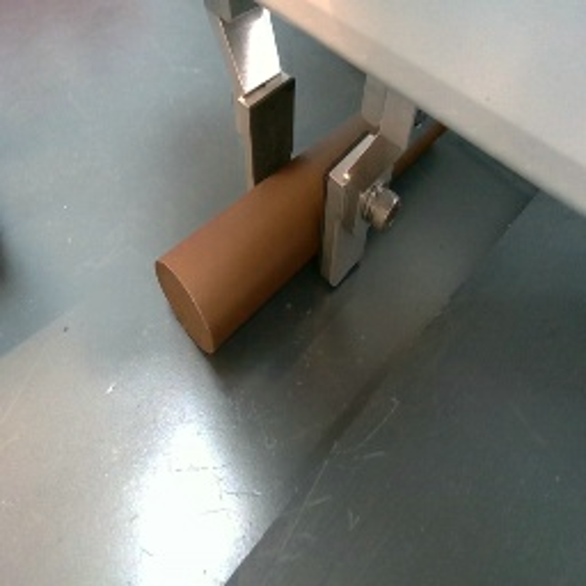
Operator: Camera distance of the point at column 477, row 287? I need it in centimetres. Round it. Tell me briefly.
Robot: Depth: 13 cm.
Operator: Camera distance of the point at column 172, row 250? I need it in centimetres. Round it. Tell me briefly.
Robot: Depth: 12 cm.
Operator: Camera distance of the point at column 390, row 127? I need it in centimetres. Round it. Tell me briefly.
Robot: Depth: 11 cm.
Operator: Camera distance of the point at column 314, row 495? I need it in centimetres. Round it. Tell me briefly.
Robot: Depth: 9 cm.
Operator: Camera distance of the point at column 424, row 456? I need it in centimetres. Round it. Tell me briefly.
Robot: Depth: 8 cm.
Operator: Camera distance of the point at column 65, row 227? I need it in centimetres. Round it. Tell me briefly.
Robot: Depth: 15 cm.
Operator: Find the distance between the point at column 129, row 78 and the camera. I need it in centimetres. Round it. Tell me briefly.
Robot: About 20 cm.
Operator: From the point at column 424, row 456, how far is the point at column 314, row 495? I need it in centimetres. Round it. Tell me briefly.
Robot: Approximately 3 cm.
